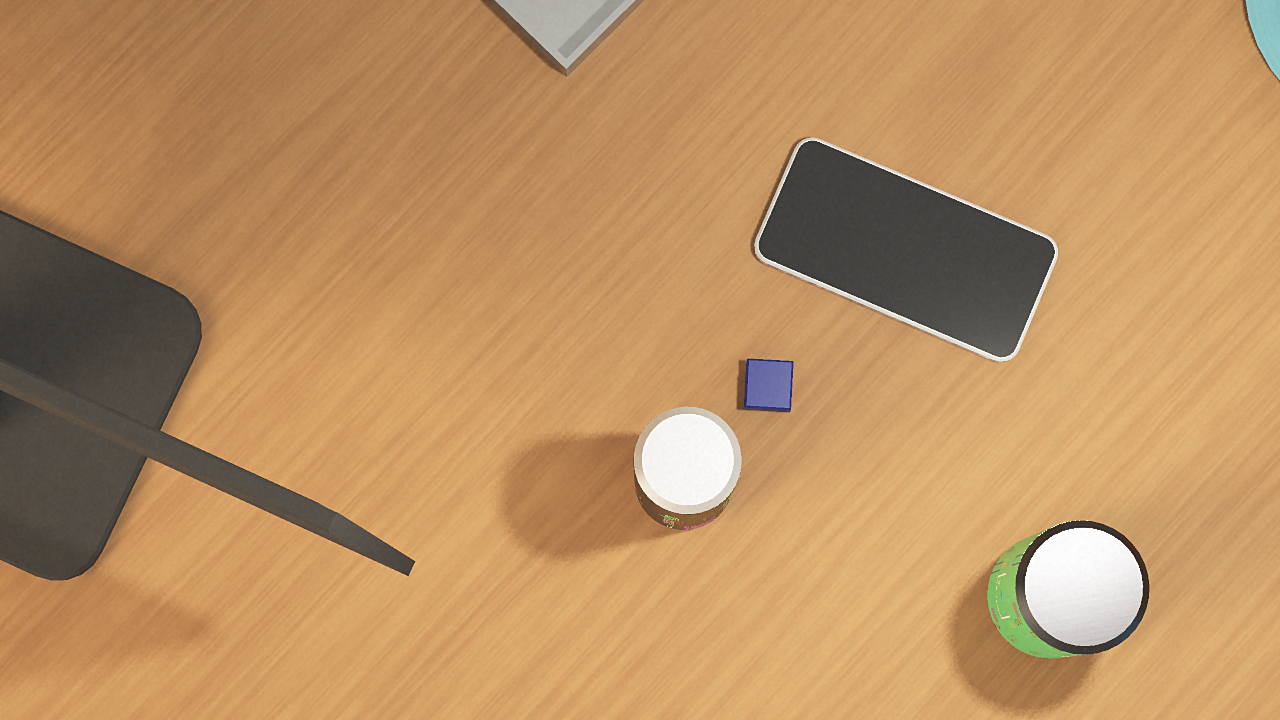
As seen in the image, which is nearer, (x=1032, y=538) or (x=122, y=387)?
(x=1032, y=538)

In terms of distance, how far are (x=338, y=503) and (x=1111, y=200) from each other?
450 millimetres

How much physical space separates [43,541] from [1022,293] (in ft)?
1.773

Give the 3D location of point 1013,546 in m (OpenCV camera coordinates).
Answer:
(0.197, 0.098, 1.474)

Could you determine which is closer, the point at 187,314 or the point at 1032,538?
the point at 1032,538

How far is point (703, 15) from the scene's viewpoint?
5.034 ft

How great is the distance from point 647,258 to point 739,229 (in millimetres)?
52

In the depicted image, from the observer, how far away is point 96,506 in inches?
58.72

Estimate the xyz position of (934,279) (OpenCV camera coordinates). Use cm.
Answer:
(15.9, -4.3, 150.8)

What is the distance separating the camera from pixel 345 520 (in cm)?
103.8

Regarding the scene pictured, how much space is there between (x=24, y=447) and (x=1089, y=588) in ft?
1.860

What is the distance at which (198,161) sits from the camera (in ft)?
5.002

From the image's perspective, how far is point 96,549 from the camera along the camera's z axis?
4.885ft

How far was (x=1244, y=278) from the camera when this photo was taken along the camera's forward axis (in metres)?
1.516

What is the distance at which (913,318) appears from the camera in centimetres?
150.5

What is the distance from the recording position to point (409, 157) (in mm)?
1525
